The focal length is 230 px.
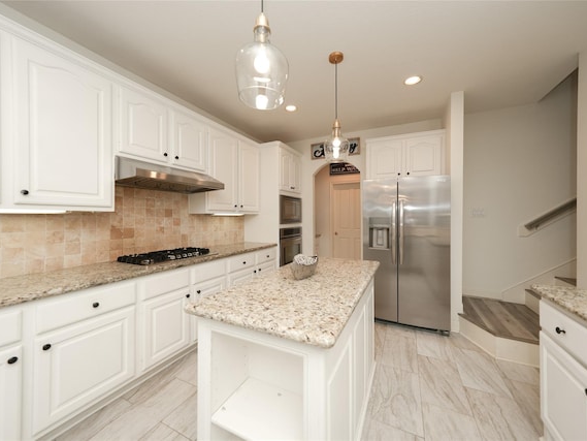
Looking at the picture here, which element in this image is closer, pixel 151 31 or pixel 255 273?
pixel 151 31

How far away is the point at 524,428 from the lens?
4.43 ft

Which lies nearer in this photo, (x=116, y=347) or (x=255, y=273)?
(x=116, y=347)

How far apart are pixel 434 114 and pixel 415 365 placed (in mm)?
2910

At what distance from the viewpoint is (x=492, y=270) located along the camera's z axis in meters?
2.94

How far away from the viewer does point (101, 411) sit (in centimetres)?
159

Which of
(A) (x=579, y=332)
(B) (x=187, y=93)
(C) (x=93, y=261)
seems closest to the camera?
(A) (x=579, y=332)

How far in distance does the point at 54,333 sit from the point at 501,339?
10.9 ft

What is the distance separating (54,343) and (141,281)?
20.5 inches

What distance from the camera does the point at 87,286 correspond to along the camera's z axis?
1.46m

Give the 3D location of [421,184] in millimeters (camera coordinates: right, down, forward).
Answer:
(1447, -404, 2522)

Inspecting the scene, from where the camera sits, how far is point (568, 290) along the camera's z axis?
118 cm

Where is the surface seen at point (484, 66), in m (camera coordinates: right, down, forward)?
(1.73, -1.38, 2.00)

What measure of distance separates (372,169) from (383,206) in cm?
62

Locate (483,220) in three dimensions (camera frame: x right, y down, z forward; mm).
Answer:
(2577, 1, 3001)

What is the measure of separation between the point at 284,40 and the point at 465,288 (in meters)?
3.63

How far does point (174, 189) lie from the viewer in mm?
2462

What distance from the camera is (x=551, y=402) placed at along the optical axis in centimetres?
112

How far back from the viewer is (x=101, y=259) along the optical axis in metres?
2.00

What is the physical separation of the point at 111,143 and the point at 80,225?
2.28ft

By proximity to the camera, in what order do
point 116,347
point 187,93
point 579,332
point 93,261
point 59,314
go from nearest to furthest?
point 579,332 → point 59,314 → point 116,347 → point 93,261 → point 187,93

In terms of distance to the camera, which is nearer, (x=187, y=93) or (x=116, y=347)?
(x=116, y=347)

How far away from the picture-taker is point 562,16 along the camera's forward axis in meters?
1.47
